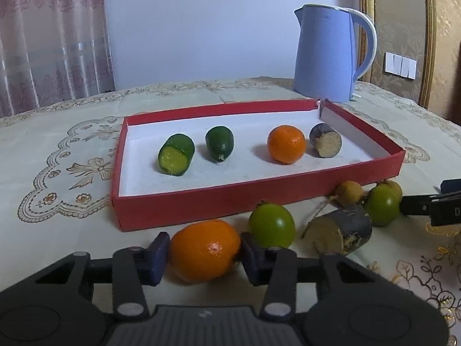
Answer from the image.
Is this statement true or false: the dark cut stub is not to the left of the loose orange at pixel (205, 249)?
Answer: true
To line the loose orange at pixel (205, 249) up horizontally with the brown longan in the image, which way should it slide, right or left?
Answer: right
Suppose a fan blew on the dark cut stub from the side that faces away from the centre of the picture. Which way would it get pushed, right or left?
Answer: left
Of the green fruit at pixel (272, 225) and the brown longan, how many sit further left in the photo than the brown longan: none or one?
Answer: one
